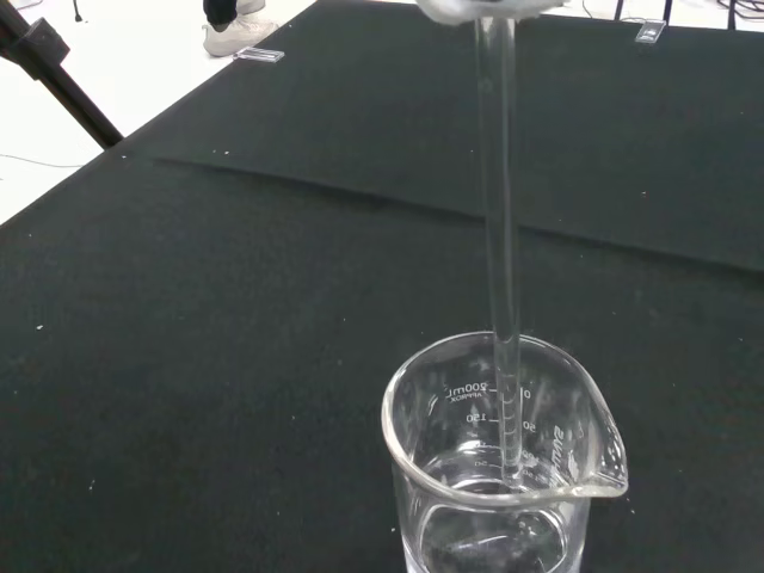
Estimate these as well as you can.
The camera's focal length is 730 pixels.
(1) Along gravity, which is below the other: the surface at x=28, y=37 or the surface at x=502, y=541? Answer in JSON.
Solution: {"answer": "surface at x=502, y=541"}
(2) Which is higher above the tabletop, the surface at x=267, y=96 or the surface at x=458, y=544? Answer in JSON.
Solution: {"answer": "surface at x=458, y=544"}
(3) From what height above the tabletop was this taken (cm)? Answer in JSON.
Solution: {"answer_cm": 27.2}
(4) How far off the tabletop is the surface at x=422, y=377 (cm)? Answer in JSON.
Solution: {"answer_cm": 9.0}
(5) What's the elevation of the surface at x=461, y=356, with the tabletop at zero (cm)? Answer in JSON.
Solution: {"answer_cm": 9.1}
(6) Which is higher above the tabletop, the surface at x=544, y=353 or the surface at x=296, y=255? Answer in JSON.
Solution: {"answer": "surface at x=544, y=353"}
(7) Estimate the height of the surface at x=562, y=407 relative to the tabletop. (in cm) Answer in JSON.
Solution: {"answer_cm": 7.9}
